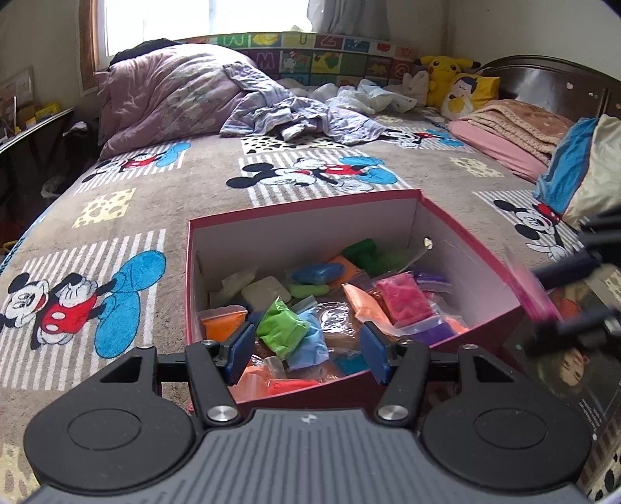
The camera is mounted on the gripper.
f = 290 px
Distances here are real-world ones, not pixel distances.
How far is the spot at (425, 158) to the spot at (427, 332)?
65.7 centimetres
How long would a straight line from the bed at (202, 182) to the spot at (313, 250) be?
37.3 centimetres
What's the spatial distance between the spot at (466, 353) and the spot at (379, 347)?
3.4 centimetres
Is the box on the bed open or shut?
It's open.
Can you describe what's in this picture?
A black gripper is in front of an open box full of colorful small packets, set on a bed with a Mickey Mouse cover, with rumpled bedding, pillows and a Pikachu plush farther back.
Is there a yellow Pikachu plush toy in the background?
Yes, a yellow Pikachu plush sits at the far end of the bed.
